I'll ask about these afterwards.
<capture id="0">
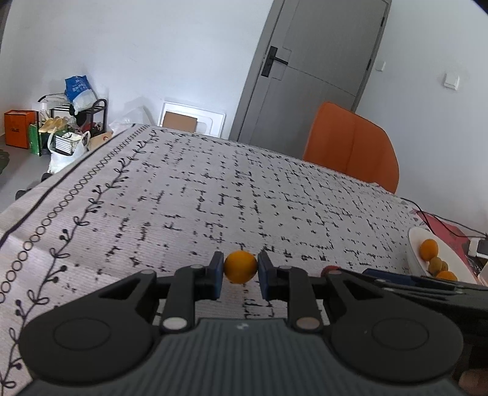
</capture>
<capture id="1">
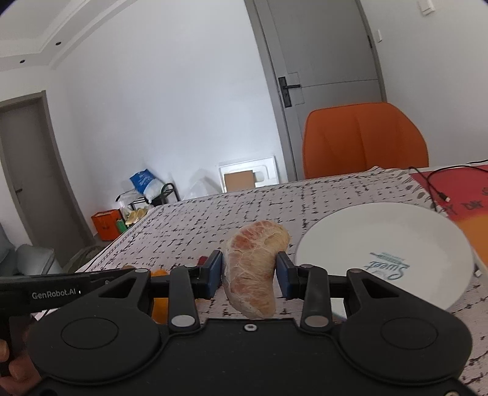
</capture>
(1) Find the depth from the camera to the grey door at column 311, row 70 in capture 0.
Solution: 138.8 centimeters
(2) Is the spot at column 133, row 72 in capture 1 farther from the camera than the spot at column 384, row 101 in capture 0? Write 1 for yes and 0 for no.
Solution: 1
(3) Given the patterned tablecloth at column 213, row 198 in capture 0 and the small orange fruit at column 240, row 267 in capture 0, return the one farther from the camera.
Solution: the patterned tablecloth
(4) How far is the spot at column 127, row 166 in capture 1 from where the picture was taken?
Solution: 203.8 centimeters
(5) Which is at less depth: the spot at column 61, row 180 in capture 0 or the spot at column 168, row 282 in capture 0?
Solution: the spot at column 168, row 282 in capture 0
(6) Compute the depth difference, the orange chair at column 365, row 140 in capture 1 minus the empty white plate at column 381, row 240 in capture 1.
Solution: 46.2 centimeters
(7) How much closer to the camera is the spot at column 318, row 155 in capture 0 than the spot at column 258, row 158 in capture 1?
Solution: 112.7 centimeters
